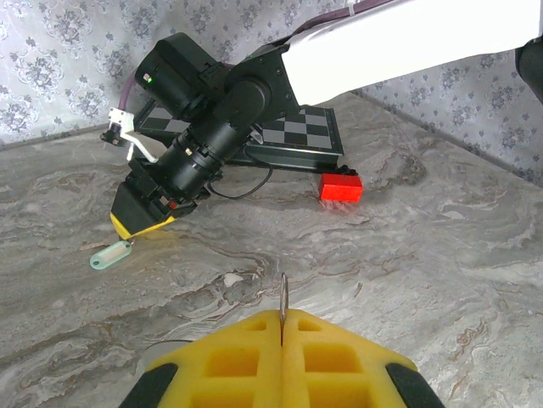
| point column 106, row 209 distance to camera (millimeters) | 450 |
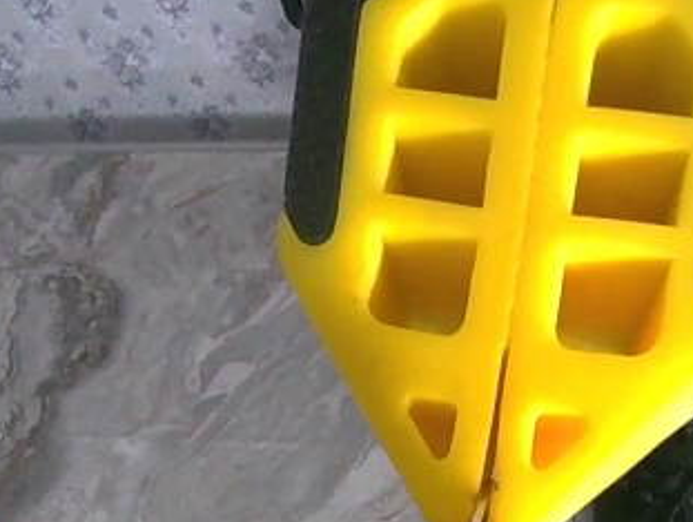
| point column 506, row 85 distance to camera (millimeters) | 86 |
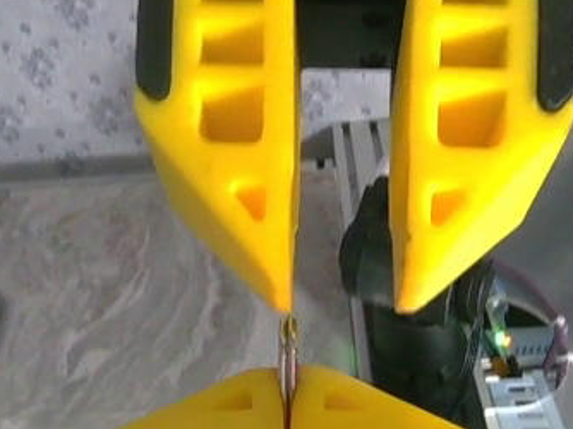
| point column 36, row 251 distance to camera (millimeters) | 628 |
